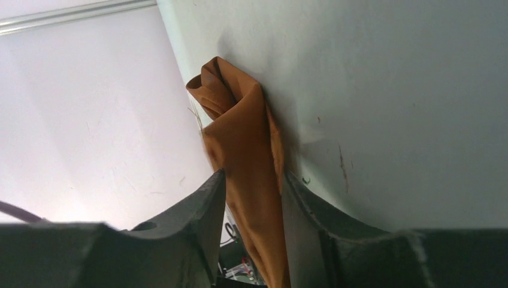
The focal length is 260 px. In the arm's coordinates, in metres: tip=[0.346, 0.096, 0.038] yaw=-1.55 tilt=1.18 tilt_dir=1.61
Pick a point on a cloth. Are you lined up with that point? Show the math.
Cloth: at (242, 140)
Spot straight below the gripper: (299, 157)
Gap right in the image ~ -0.026 m
Gap up in the image ~ -0.001 m
Image right, in the arm's axes = (cos(yaw), sin(yaw)) = (cos(-1.55), sin(-1.55)) = (0.021, -1.000)
Image up, in the arm's axes = (-sin(yaw), cos(yaw)) = (1.000, 0.021)
Move = gap right * image right + gap up * image up = -0.026 * (0.021, -1.000) + (-0.001) * (1.000, 0.021) = (-0.002, 0.026) m
Goal = tip + move = (0.346, 0.096) + (-0.002, 0.026) = (0.344, 0.122) m
Distance to move = sqrt((-0.002)**2 + 0.026**2) = 0.026 m
Lined up (within 0.02 m)? 0.026 >= 0.02, so no
